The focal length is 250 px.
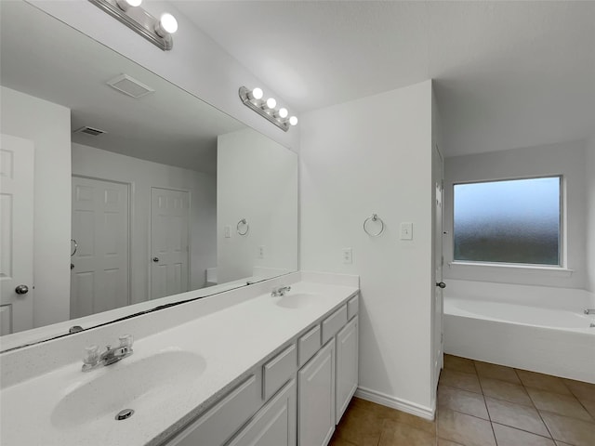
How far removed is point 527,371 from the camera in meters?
2.33

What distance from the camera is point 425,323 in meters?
1.74

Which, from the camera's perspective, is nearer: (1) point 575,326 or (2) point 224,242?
(2) point 224,242

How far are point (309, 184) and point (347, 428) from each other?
5.81ft

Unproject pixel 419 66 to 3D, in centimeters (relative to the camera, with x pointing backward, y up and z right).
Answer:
(-161, 99, 77)

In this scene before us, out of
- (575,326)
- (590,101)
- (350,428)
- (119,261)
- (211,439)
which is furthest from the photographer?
(575,326)

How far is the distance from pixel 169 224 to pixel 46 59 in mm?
723

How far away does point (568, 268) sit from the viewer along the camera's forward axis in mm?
2914

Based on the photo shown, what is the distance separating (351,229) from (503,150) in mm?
2705

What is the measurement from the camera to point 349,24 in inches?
51.3

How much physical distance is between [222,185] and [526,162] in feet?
12.0

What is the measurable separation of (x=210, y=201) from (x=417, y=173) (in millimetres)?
1390

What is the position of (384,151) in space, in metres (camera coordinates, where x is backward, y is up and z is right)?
(-1.89, 0.53, 0.64)

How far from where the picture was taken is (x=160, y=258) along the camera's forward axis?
124 centimetres

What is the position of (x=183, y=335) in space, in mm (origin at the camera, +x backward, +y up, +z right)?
(-1111, -492, -497)

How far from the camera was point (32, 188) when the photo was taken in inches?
31.9

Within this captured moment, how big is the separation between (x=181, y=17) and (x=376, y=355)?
7.87 ft

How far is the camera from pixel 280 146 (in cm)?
206

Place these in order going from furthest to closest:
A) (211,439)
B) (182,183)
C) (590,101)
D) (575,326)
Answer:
(575,326) > (590,101) > (182,183) > (211,439)

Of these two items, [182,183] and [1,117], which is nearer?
[1,117]

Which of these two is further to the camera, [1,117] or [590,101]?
[590,101]

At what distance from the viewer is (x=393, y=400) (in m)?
1.82

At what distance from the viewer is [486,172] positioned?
10.9ft
